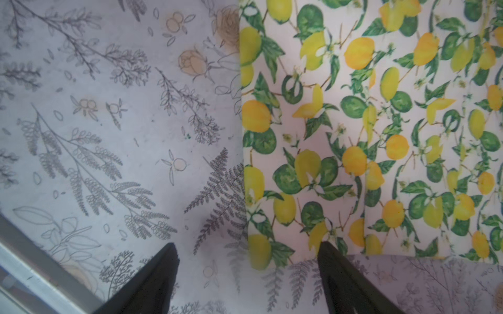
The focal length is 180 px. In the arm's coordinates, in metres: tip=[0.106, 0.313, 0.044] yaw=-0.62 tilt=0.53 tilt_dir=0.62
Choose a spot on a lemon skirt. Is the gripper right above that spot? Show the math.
Lemon skirt: pixel (367, 136)
Spot straight below the gripper: (237, 228)
Offset right in the image ~ 0.108 m
Offset up in the image ~ 0.064 m
Image right, in the arm's axes = (cos(yaw), sin(yaw)) = (cos(-0.62), sin(-0.62)) = (0.814, -0.581)
Image up, in the arm's axes = (-sin(yaw), cos(yaw)) = (0.581, 0.814)
Move = offset right * image right + offset up * image up = 0.108 * (0.814, -0.581) + 0.064 * (0.581, 0.814) = (0.125, -0.011) m
New position = tip + move = (0.106, 0.313) + (0.125, -0.011) = (0.231, 0.302) m
Length of the move = sqrt(0.125**2 + (-0.011)**2) = 0.125 m
Lined up (within 0.02 m)? 0.125 >= 0.02, so no
